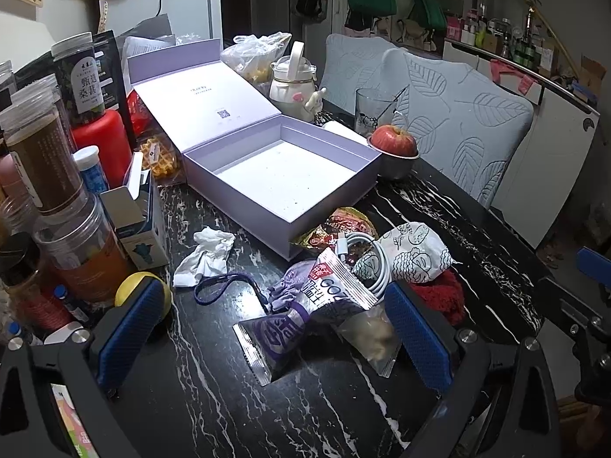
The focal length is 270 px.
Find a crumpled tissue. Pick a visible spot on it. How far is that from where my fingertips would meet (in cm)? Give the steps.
Where the fingertips would meet: at (271, 270), depth ≈ 13.1 cm
Crumpled tissue: at (208, 251), depth ≈ 29.6 cm
Forward = object depth − fingertip depth = 29.6 − 13.1 = 16.5 cm
Right of the fingertips ≈ -7.2 cm
Down from the fingertips ≈ 2.2 cm
Distance = √(forward² + right² + down²) = √(16.5² + (-7.2)² + 2.2²) = 18.1 cm
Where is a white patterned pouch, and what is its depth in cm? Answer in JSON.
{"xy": [412, 253], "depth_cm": 20.8}
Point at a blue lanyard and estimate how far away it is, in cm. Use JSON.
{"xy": [225, 286], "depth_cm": 27.6}
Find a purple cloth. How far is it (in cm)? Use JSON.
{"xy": [290, 281], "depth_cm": 24.9}
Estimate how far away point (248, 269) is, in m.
0.296
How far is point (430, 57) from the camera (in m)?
1.854
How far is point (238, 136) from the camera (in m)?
0.454
